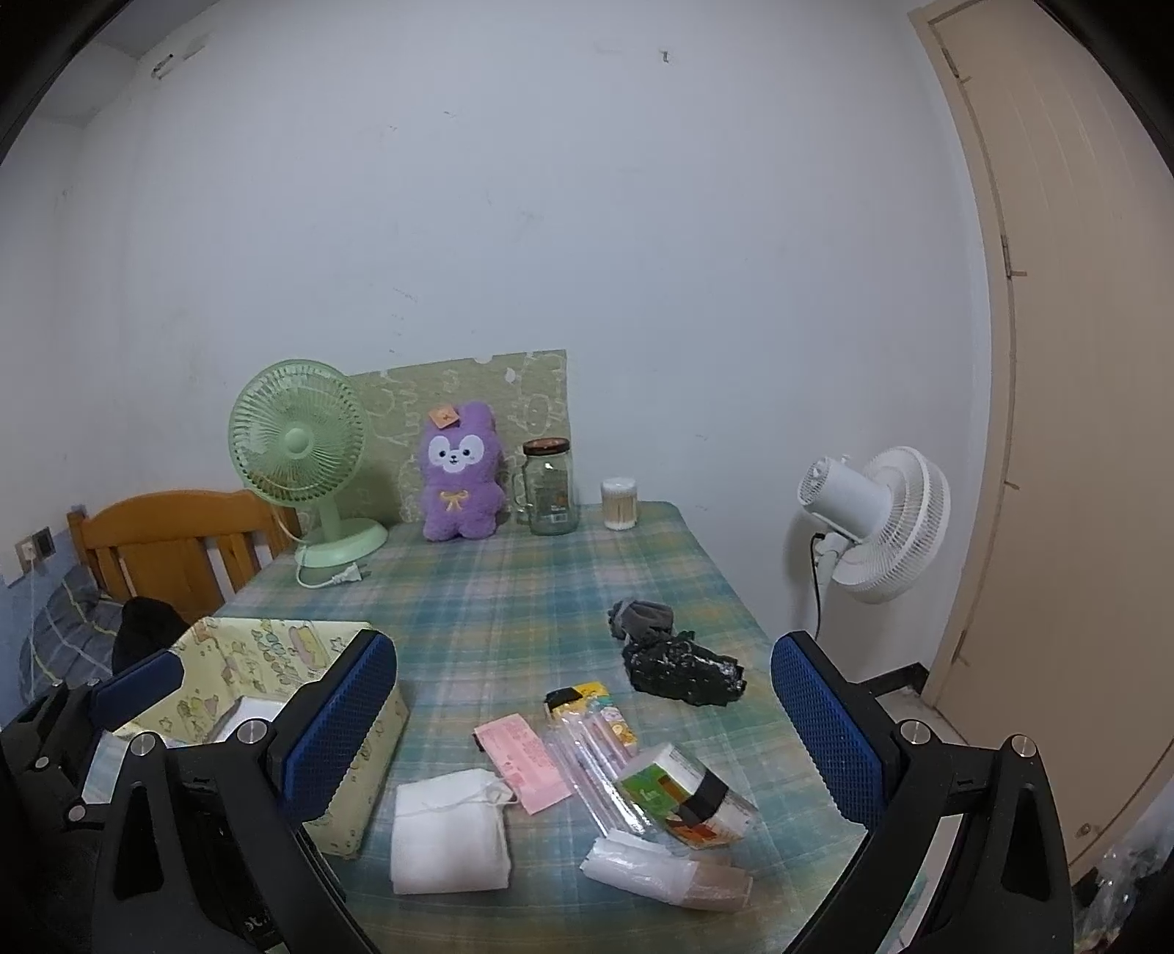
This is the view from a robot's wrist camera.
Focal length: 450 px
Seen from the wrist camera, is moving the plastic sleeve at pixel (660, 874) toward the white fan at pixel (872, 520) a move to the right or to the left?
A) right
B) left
A
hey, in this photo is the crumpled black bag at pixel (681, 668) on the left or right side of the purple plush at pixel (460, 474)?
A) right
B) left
A
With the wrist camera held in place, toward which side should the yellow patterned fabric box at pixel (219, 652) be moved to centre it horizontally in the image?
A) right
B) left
A
